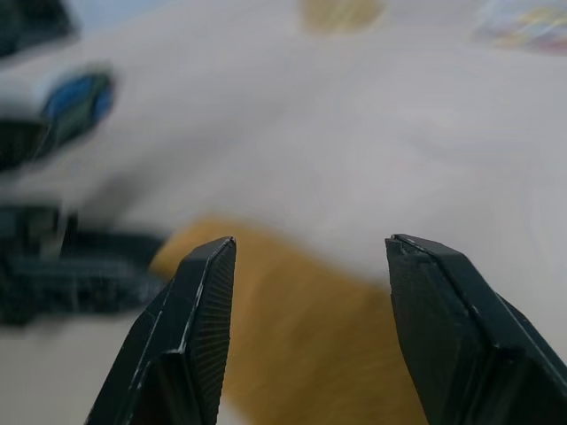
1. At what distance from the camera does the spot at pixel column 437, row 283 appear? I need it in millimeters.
69 mm
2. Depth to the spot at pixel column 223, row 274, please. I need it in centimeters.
8.5 cm
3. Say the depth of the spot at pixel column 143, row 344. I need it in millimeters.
61 mm
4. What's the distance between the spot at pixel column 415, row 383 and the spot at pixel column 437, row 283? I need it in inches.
0.9 in
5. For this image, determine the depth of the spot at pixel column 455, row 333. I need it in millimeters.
62 mm
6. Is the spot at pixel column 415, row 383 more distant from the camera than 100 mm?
No
